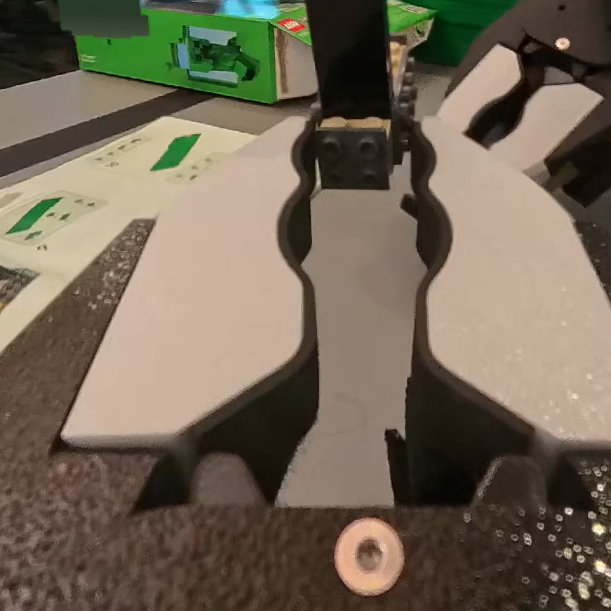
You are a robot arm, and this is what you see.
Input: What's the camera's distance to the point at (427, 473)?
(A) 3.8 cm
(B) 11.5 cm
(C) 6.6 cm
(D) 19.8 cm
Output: D
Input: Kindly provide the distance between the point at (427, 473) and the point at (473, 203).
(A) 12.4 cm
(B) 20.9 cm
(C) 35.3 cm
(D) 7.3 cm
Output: A
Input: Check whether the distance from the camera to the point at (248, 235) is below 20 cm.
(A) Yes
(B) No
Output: A
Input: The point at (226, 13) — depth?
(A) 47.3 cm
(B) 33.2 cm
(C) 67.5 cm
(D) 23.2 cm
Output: A
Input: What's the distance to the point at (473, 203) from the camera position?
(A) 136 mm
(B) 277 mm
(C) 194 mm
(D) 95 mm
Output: D
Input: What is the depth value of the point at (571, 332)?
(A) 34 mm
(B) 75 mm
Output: B
